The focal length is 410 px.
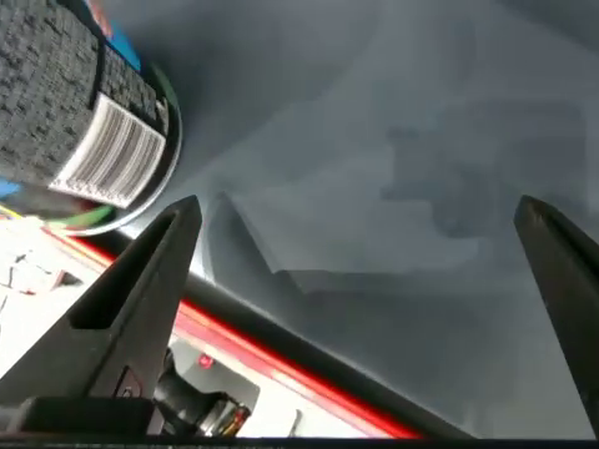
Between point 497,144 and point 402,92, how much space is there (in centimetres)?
3.8

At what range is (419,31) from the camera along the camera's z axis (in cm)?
14.6

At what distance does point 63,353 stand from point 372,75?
124 millimetres

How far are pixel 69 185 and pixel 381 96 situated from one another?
102 millimetres

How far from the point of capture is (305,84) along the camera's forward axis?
147mm

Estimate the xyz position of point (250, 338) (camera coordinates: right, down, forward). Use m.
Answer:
(-0.016, 0.039, 0.140)

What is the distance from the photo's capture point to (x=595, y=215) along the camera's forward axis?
5.29 inches

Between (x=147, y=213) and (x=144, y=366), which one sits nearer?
(x=144, y=366)

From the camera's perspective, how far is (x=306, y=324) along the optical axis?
0.448 feet

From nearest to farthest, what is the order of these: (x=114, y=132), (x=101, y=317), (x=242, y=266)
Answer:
(x=101, y=317), (x=114, y=132), (x=242, y=266)

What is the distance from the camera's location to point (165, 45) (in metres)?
0.152

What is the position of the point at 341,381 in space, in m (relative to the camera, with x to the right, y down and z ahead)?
(0.014, 0.052, 0.135)

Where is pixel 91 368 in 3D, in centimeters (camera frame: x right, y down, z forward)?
(-3.5, 2.4, 7.0)

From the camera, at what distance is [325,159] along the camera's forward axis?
0.143 meters

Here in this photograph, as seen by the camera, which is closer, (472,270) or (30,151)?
(30,151)

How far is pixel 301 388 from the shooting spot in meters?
0.135

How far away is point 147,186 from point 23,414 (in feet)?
0.283

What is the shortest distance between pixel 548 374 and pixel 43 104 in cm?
16.2

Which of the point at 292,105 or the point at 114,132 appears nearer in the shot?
the point at 114,132

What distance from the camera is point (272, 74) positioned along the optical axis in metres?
0.148

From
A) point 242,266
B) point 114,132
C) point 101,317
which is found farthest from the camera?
point 242,266

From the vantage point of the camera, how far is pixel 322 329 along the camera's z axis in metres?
0.136

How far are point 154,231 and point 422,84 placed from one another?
0.336 feet
